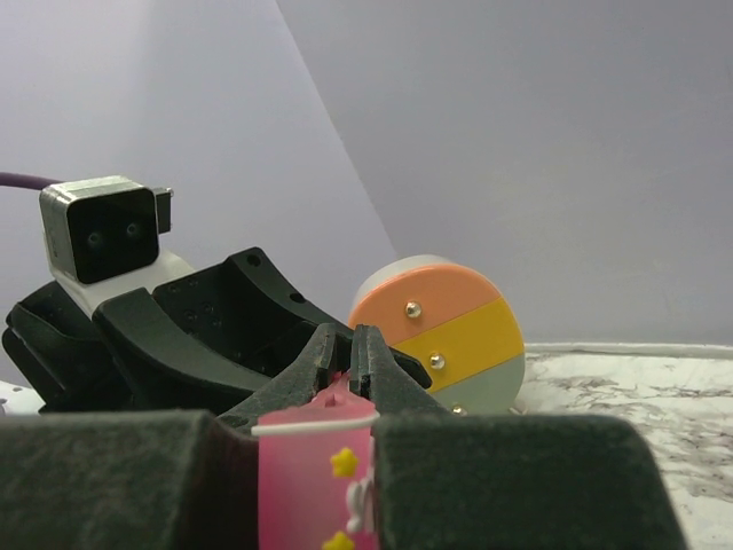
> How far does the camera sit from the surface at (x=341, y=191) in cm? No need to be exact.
I'd say 97 centimetres.
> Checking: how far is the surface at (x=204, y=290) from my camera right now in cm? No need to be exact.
That's 22 centimetres.
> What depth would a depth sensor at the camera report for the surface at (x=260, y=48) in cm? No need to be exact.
Looks like 91 centimetres.
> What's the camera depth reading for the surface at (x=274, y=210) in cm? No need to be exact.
Close to 88 centimetres.
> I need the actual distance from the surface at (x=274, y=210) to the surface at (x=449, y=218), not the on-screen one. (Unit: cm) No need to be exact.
approx 34 centimetres
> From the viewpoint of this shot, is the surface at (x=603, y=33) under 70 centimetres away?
yes
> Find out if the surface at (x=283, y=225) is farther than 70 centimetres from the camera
yes
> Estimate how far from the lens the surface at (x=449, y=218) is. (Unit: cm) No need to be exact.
86 centimetres, roughly.
